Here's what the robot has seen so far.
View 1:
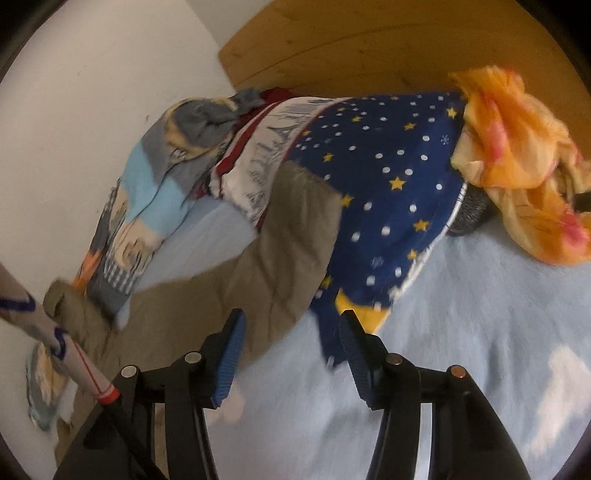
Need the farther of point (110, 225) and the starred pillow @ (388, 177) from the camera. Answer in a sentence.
Of the pair point (110, 225) and the starred pillow @ (388, 177), the one farther out is point (110, 225).

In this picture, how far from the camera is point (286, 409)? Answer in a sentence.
The camera sees point (286, 409) at a depth of 183 mm.

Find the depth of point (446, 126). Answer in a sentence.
From the lens, point (446, 126) is about 171 mm away.

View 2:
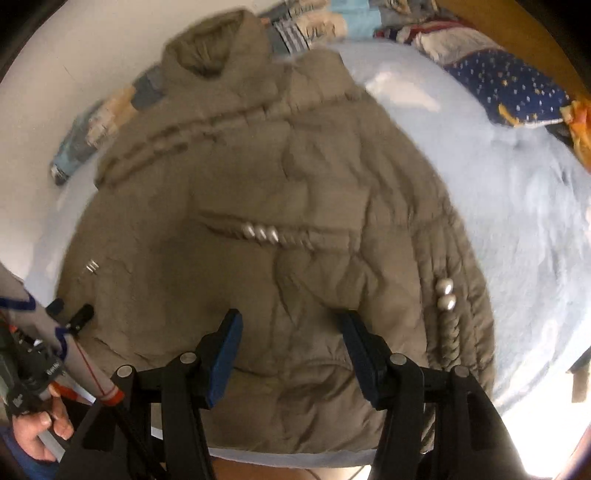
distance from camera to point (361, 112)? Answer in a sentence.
Looking through the camera, point (361, 112) is about 200 mm away.

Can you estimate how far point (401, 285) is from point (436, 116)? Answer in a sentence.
A straight line from point (436, 116) to point (401, 285) would be 268 mm long.

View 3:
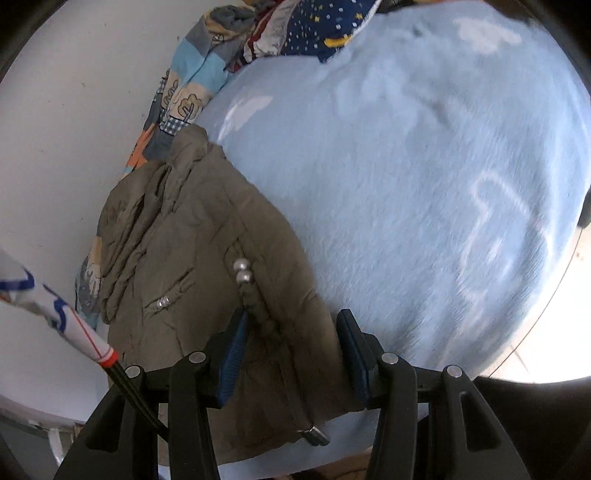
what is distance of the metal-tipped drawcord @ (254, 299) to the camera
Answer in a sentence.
The metal-tipped drawcord @ (254, 299) appears at a camera distance of 133 mm.

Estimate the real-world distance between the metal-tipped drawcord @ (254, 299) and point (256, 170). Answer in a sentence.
The distance separating the metal-tipped drawcord @ (254, 299) and point (256, 170) is roughly 151 mm.

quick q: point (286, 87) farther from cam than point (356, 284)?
Yes.

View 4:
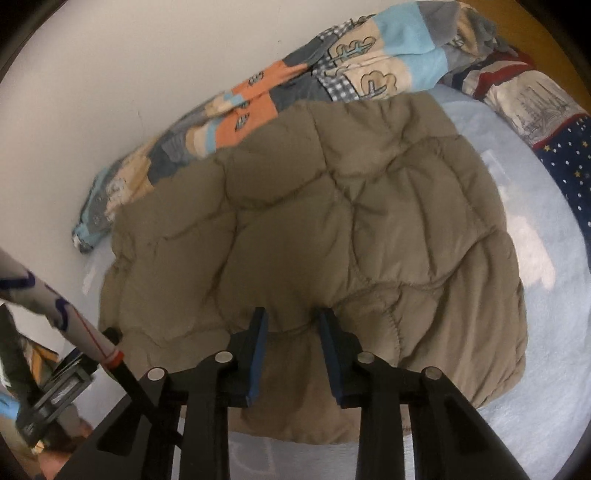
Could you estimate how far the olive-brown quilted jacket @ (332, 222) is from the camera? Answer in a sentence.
The olive-brown quilted jacket @ (332, 222) has a depth from the camera of 154 mm.

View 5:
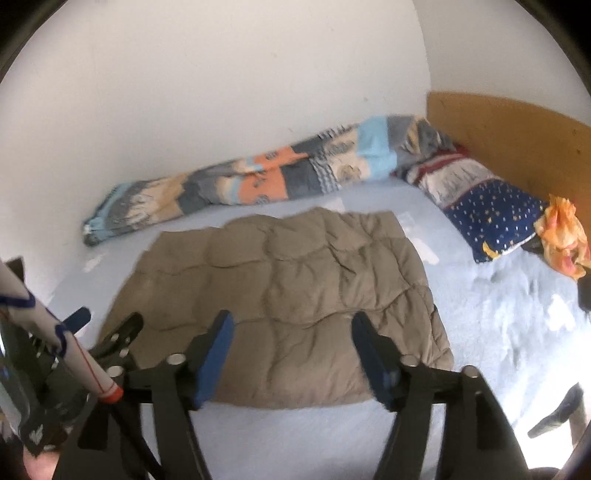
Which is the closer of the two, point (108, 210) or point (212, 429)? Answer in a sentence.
Of point (108, 210) and point (212, 429), the lower depth value goes to point (212, 429).

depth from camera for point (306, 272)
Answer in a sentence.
The camera is separated from point (306, 272) by 285 mm.

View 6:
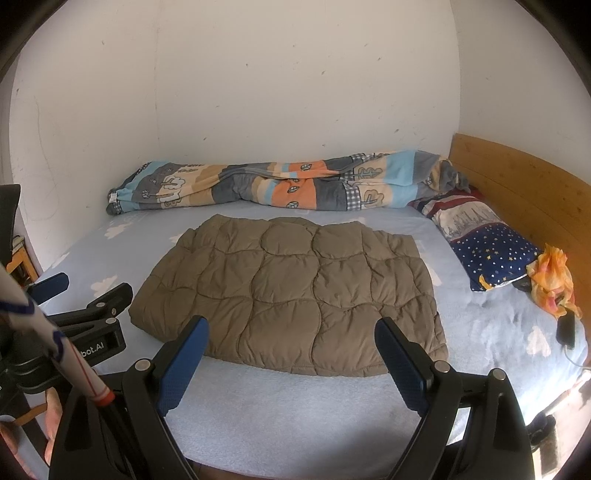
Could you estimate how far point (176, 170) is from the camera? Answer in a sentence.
The z-distance from the camera to point (176, 170) is 1031 mm.

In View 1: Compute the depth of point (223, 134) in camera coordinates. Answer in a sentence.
Point (223, 134) is at a depth of 510 mm.

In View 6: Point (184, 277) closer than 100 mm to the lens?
No.

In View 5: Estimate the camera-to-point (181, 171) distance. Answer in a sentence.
The camera is separated from point (181, 171) by 1191 mm.

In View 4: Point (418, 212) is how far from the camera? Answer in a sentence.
Point (418, 212) has a depth from the camera of 141 mm.

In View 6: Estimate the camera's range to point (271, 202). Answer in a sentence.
Relative to the camera, point (271, 202) sits at a depth of 864 mm.

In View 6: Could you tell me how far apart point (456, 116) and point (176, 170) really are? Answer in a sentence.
Point (456, 116) and point (176, 170) sit about 1690 mm from each other.

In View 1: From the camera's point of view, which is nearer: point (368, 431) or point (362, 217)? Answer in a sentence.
In the depth comparison of point (368, 431) and point (362, 217), the closer one is point (368, 431).

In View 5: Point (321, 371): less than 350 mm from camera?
Yes.

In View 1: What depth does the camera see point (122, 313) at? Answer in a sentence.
The depth of point (122, 313) is 456 mm.

